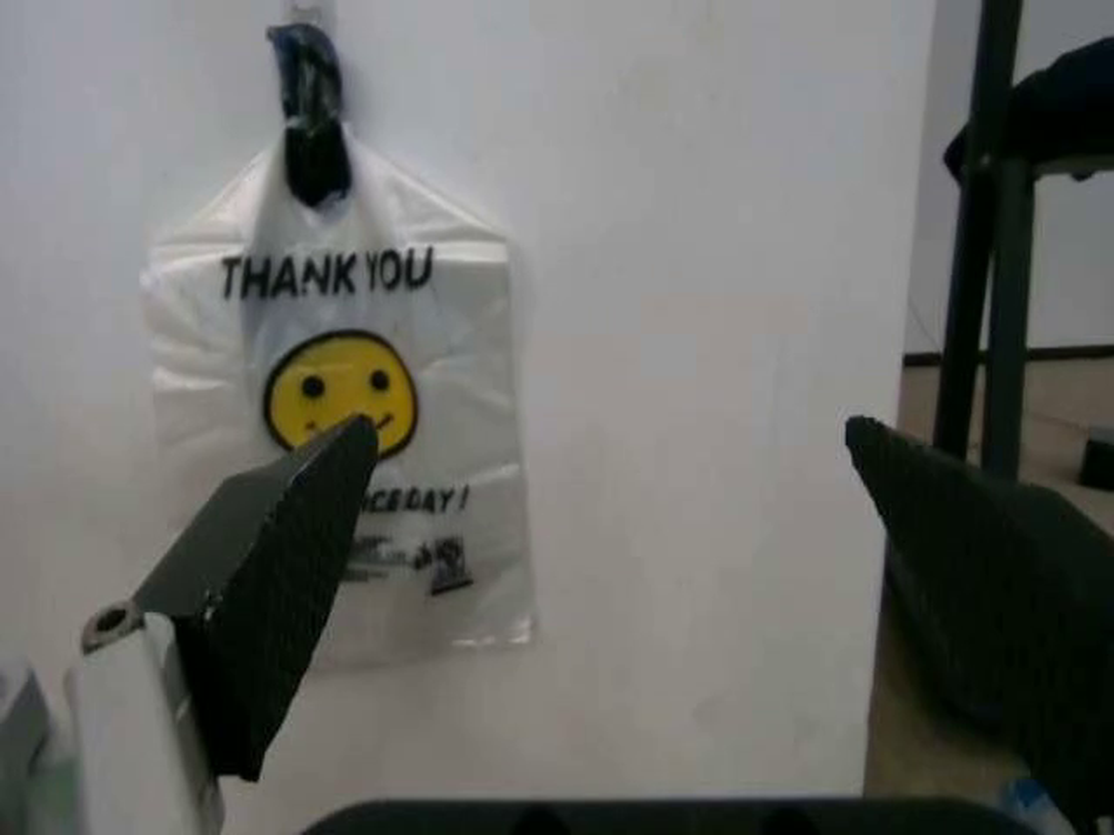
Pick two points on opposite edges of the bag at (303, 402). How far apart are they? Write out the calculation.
True size ~ 29.4 cm
Opposite edges: (157, 418), (512, 381)
Size in pixels = sqrt((512 - 157)**2 + (418 - 381)**2) = 357 px
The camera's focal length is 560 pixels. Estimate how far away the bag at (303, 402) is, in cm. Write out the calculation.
Distance = focal length * true size / size in pixels = 560 * 29.4 / 357 = 46.1 cm
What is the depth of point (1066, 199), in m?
1.90
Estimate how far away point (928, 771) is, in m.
0.68
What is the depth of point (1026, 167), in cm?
78.7
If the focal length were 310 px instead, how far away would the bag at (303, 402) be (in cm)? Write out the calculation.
Distance = focal length * true size / size in pixels = 310 * 29.4 / 357 = 25.5 cm
